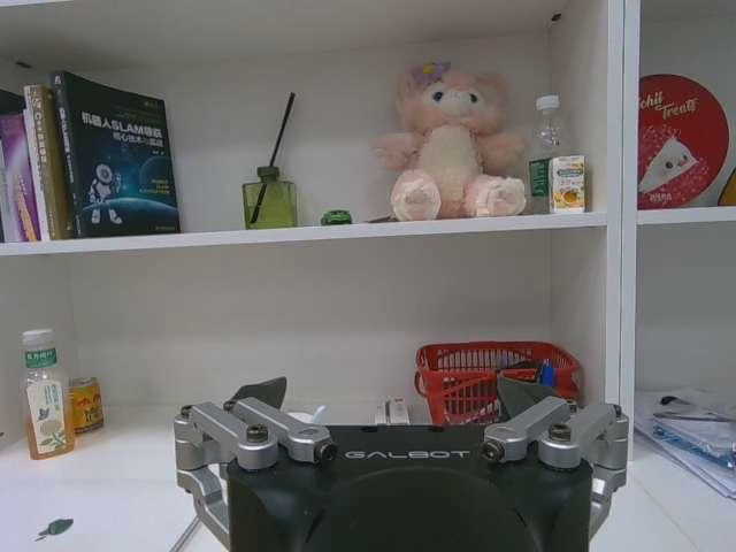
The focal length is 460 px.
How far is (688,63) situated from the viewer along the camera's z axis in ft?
2.558

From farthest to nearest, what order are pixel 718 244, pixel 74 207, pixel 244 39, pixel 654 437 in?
pixel 718 244, pixel 244 39, pixel 74 207, pixel 654 437

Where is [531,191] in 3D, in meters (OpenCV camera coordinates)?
(0.253, -0.144, 0.710)

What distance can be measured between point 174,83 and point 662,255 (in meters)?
0.968

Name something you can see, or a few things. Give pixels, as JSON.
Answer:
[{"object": "green-capped clear bottle", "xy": [45, 392]}]

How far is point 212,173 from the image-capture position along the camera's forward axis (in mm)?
871

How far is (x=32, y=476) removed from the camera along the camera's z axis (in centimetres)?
66.2

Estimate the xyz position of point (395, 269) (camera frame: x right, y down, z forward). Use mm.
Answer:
(46, -25, 865)

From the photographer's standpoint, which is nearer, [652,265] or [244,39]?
[244,39]

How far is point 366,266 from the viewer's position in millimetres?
869

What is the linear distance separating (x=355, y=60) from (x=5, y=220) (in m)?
0.660

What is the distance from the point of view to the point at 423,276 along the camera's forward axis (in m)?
0.862

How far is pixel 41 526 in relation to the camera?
53.0 centimetres

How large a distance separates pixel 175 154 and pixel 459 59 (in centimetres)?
56.2

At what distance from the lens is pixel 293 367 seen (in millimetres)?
903

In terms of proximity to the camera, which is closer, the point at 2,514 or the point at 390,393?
the point at 2,514

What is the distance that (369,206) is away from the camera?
855mm

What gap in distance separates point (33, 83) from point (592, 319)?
105.2 cm
